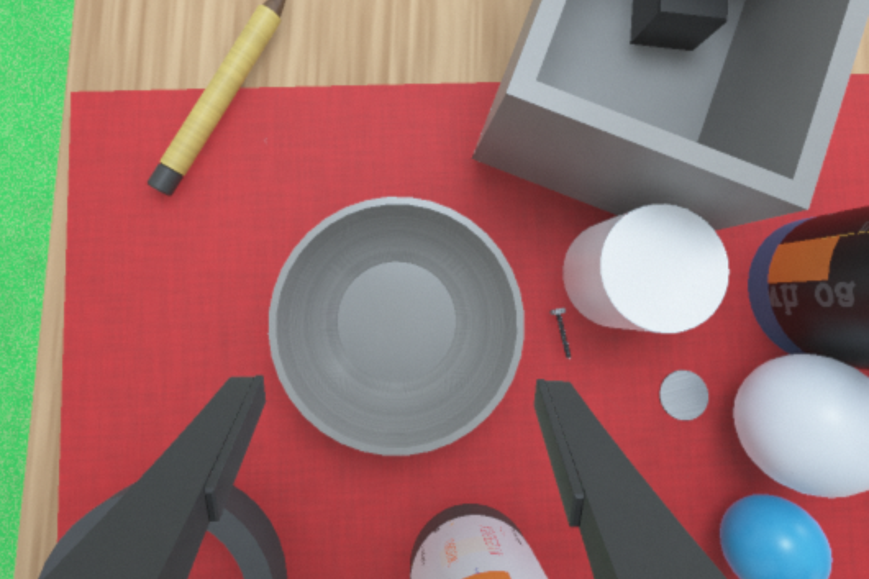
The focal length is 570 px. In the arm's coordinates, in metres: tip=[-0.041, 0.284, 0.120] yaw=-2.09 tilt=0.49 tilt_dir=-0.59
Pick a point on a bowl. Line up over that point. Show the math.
Bowl: at (395, 325)
Where the gripper would land: (396, 347)
Offset right in the image ≈ 0.000 m
Offset up in the image ≈ 0.010 m
Image right, in the arm's axes = (cos(yaw), sin(yaw)) = (cos(-2.09), sin(-2.09)) = (-0.496, -0.868)
Image up, in the arm's axes = (-sin(yaw), cos(yaw)) = (0.868, -0.496)
Move = offset right * image right + offset up * image up = 0.000 * (-0.496, -0.868) + 0.010 * (0.868, -0.496) = (0.009, -0.005) m
New position = tip + move = (-0.041, 0.284) + (0.009, -0.005) = (-0.032, 0.279) m
Length of the move = sqrt(0.009^2 + (-0.005)^2) = 0.010 m
Lined up already (within 0.02 m)? 0.010 < 0.02, so yes
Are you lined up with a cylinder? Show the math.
Cylinder: at (648, 269)
Where the gripper would land: (396, 347)
Offset right in the image ≈ 0.097 m
Offset up in the image ≈ 0.035 m
Image right, in the arm's axes = (cos(yaw), sin(yaw)) = (cos(-2.09), sin(-2.09)) = (-0.496, -0.868)
Image up, in the arm's axes = (-sin(yaw), cos(yaw)) = (0.868, -0.496)
Move = offset right * image right + offset up * image up = 0.097 * (-0.496, -0.868) + 0.035 * (0.868, -0.496) = (-0.018, -0.102) m
New position = tip + move = (-0.041, 0.284) + (-0.018, -0.102) = (-0.059, 0.182) m
Length of the move = sqrt((-0.018)^2 + (-0.102)^2) = 0.104 m
Lined up (within 0.02 m)? 0.104 >= 0.02, so no
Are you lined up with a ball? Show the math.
Ball: at (807, 423)
Where the gripper would land: (396, 347)
Offset right in the image ≈ 0.156 m
Offset up in the image ≈ -0.024 m
Image right, in the arm's axes = (cos(yaw), sin(yaw)) = (cos(-2.09), sin(-2.09)) = (-0.496, -0.868)
Image up, in the arm's axes = (-sin(yaw), cos(yaw)) = (0.868, -0.496)
Move = offset right * image right + offset up * image up = 0.156 * (-0.496, -0.868) + (-0.024) * (0.868, -0.496) = (-0.098, -0.124) m
New position = tip + move = (-0.041, 0.284) + (-0.098, -0.124) = (-0.139, 0.160) m
Length of the move = sqrt((-0.098)^2 + (-0.124)^2) = 0.158 m
Lined up (within 0.02 m)? 0.158 >= 0.02, so no
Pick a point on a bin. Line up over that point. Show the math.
Bin: at (735, 79)
Where the gripper would land: (396, 347)
Offset right in the image ≈ 0.154 m
Offset up in the image ≈ 0.125 m
Image right, in the arm's axes = (cos(yaw), sin(yaw)) = (cos(-2.09), sin(-2.09)) = (-0.496, -0.868)
Image up, in the arm's axes = (-sin(yaw), cos(yaw)) = (0.868, -0.496)
Move = offset right * image right + offset up * image up = 0.154 * (-0.496, -0.868) + 0.125 * (0.868, -0.496) = (0.032, -0.196) m
New position = tip + move = (-0.041, 0.284) + (0.032, -0.196) = (-0.009, 0.088) m
Length of the move = sqrt(0.032^2 + (-0.196)^2) = 0.199 m
Lined up already (within 0.02 m)? 0.199 >= 0.02, so no
